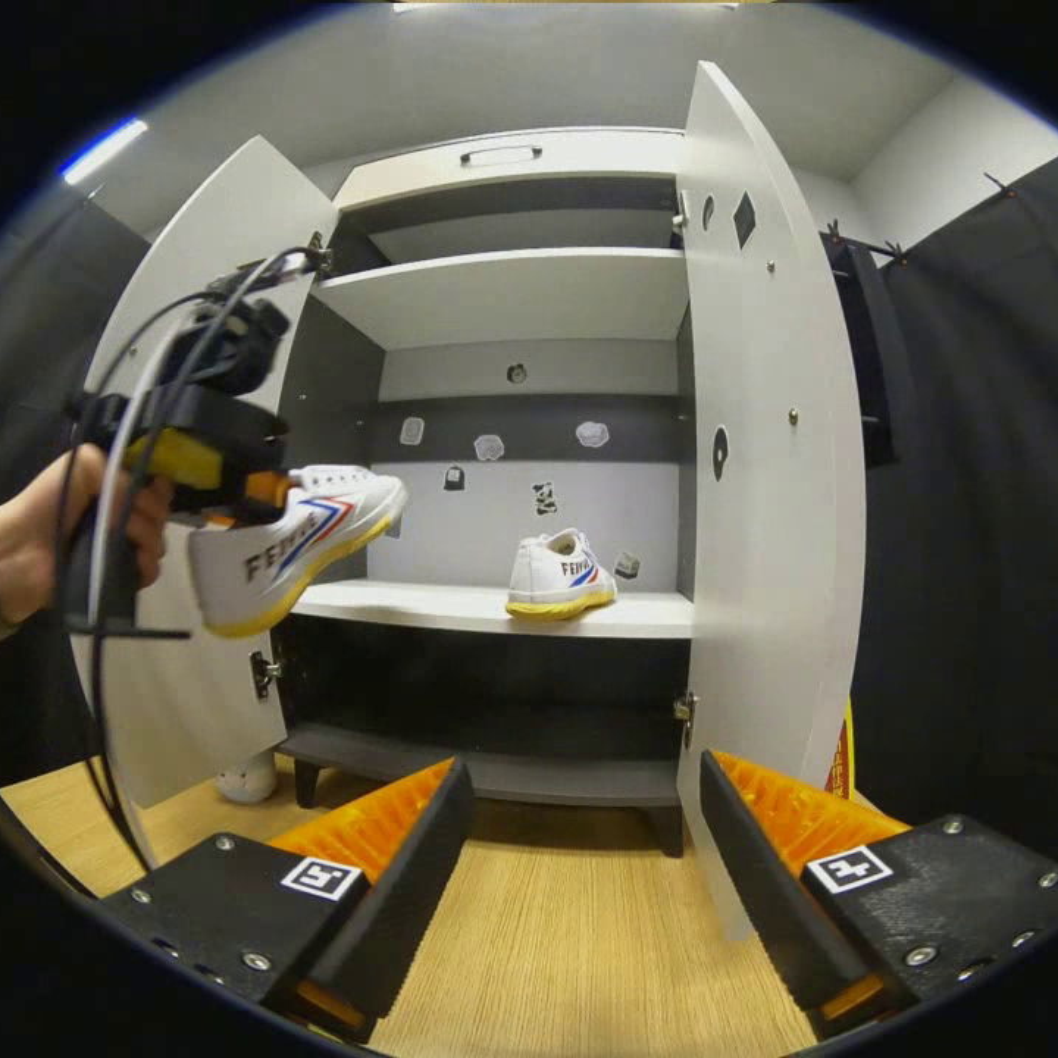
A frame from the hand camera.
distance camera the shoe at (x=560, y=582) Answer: About 40.2 cm.
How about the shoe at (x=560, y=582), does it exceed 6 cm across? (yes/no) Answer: Yes
